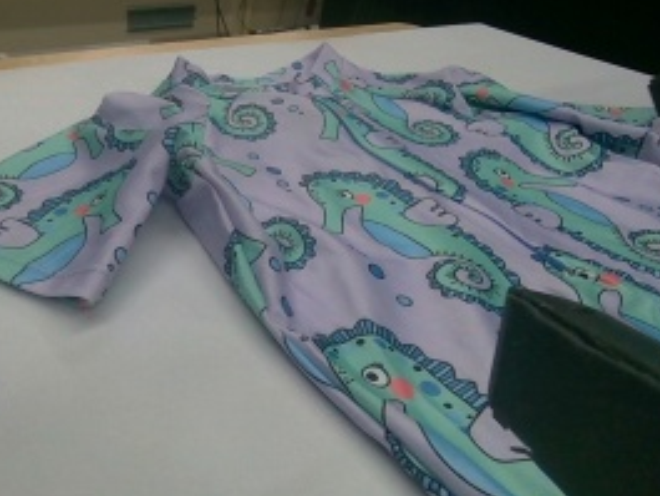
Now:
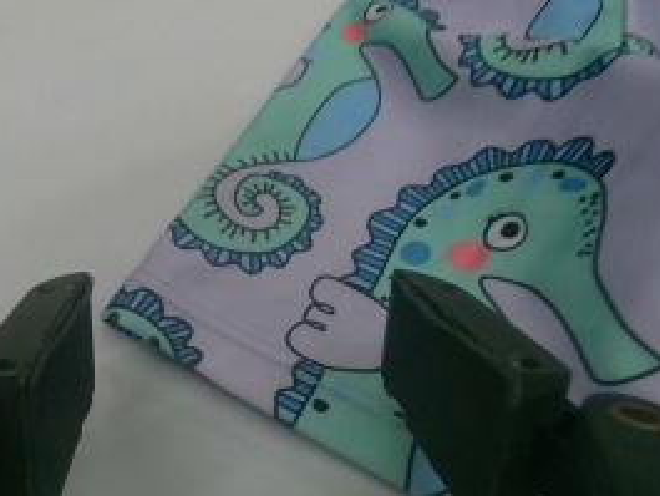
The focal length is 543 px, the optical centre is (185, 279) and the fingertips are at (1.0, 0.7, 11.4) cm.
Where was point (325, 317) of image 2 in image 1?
[3, 231]
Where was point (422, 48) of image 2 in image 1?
[94, 137]
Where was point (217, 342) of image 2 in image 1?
out of view
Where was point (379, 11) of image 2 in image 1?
[84, 124]
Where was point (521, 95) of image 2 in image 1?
[124, 149]
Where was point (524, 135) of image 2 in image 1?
[120, 166]
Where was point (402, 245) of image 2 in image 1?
[55, 209]
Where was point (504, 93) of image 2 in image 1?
[119, 149]
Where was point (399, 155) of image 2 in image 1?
[70, 179]
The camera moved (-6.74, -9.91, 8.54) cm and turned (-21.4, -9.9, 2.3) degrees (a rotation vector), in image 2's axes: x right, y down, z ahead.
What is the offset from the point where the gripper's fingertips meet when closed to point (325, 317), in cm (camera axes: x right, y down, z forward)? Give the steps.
In image 1: (3, 231)
Lens distortion: small
Without the rotation = (3, 231) rotated by (21.4, 9.9, -2.3) degrees = (84, 22)
Parallax in y = 22 - 317 = -295 px
Pixels from centre = 22 - 279 = -257 px
Depth = (focal length * move down - pixels from centre * move ahead) / parallax = (543 * (-9.91) - (-257) * 8.54) / (-295) = (-5381.13 - (-2194.78)) / (-295) = -3186.35 / (-295) = 10.8 cm
Right of the camera = (x - centre x) * depth / focal length = (325 - 185) * 10.8 / 543 = 2.8 cm
Down from the camera = (y - centre y) * depth / focal length = (317 - 279) * 10.8 / 543 = 0.8 cm
From the fingertips = (right, down, depth) - fingertips = (2.8, 0.8, 10.8) - (1.0, 0.7, 11.4) = (1.8, 0.1, -0.6) cm
If I closed now, would that point be between the fingertips? yes
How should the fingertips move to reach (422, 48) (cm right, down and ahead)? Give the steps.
In image 1: (94, 137)
Lens distortion: small
Without the rotation = (94, 137) rotated by (21.4, 9.9, -2.3) degrees = (170, -109)
Parallax in x = 170 - 422 = -252 px
Pixels from centre = 170 - 185 = -15 px
Depth = (focal length * move right - pixels from centre * move ahead) / parallax = (543 * (-6.74) - (-15) * 8.54) / (-252) = (-3659.82 - (-128.1)) / (-252) = -3531.72 / (-252) = 14.0 cm
Right of the camera = (x - centre x) * depth / focal length = (422 - 185) * 14.0 / 543 = 6.1 cm
Down from the camera = (y - centre y) * depth / focal length = (48 - 279) * 14.0 / 543 = -6.0 cm
From the fingertips = (right, down, depth) - fingertips = (6.1, -6.0, 14.0) - (1.0, 0.7, 11.4) = (5.1, -6.7, 2.6) cm
If I closed now, would that point be between the fingertips? no
